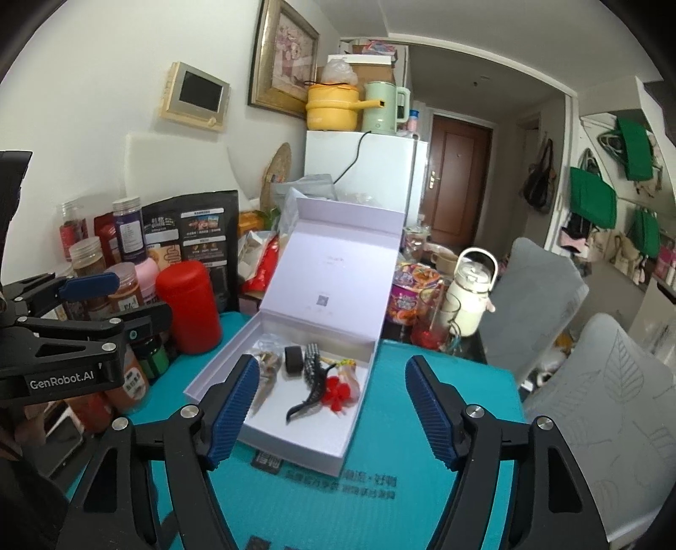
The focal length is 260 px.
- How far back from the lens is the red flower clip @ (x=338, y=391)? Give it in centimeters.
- Approx. 35cm
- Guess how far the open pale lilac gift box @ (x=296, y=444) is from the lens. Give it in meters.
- Approx. 0.25m
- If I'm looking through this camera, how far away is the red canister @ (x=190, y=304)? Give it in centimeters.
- Approx. 39cm
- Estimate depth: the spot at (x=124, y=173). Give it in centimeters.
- Approx. 37cm
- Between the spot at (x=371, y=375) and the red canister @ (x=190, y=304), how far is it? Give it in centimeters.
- Approx. 33cm
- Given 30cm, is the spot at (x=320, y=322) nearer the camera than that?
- No
